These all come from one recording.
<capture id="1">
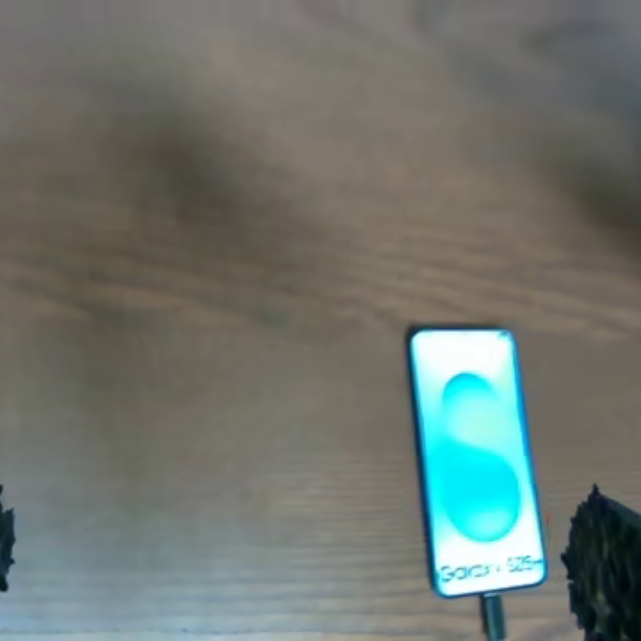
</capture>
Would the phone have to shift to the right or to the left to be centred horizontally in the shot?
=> left
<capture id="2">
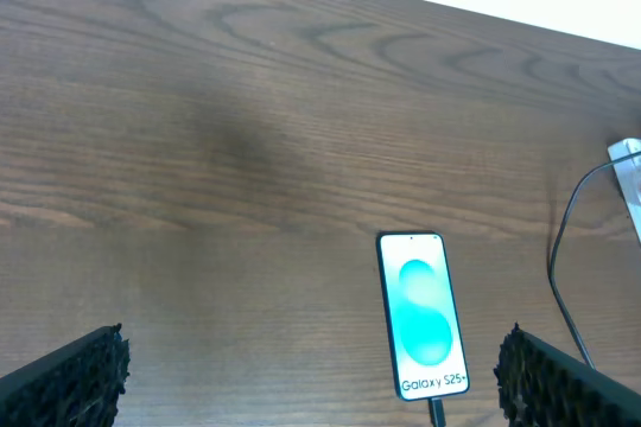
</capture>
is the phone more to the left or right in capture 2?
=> right
